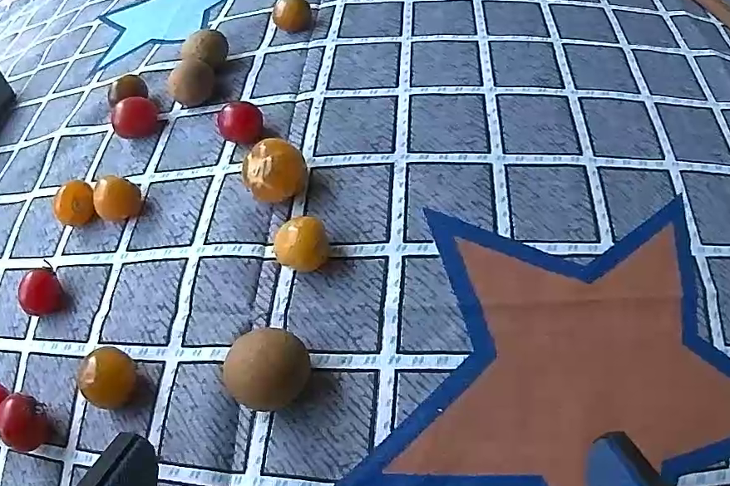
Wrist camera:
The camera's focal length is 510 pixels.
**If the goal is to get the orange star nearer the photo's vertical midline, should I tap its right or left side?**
Right

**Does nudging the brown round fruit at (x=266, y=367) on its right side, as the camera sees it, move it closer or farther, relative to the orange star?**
Farther

